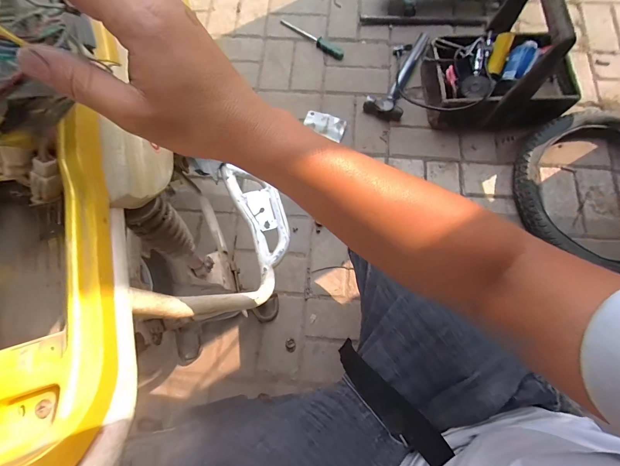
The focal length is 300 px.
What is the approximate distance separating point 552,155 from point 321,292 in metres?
0.725

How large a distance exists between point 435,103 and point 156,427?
3.365 feet

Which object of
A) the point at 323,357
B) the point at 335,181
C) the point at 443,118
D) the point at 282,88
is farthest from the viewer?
the point at 282,88

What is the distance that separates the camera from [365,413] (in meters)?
0.378

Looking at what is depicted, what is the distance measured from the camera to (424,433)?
343 mm

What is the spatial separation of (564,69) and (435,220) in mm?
842

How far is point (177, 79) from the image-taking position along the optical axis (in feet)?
0.505

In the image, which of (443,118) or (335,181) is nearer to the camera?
(335,181)

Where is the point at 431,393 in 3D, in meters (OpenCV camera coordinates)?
(0.147, 0.194, 0.361)

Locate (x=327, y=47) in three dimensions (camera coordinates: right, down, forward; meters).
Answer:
(0.054, -0.558, 0.899)

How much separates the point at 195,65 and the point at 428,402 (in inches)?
15.99

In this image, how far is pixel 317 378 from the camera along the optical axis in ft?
2.216

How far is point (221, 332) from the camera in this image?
71.1 centimetres

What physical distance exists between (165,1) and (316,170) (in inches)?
4.76

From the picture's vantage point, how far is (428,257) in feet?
0.787

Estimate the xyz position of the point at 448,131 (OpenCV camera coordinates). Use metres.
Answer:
(0.375, -0.276, 0.809)

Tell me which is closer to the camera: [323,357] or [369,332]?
[369,332]

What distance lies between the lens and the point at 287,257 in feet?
2.500

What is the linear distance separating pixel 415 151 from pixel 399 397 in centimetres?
63.8

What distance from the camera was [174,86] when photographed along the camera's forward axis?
0.510 feet

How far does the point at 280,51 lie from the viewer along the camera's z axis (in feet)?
3.001

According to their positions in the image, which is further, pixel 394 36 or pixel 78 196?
pixel 394 36

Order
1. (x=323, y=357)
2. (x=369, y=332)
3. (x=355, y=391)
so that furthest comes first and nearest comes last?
(x=323, y=357) → (x=369, y=332) → (x=355, y=391)
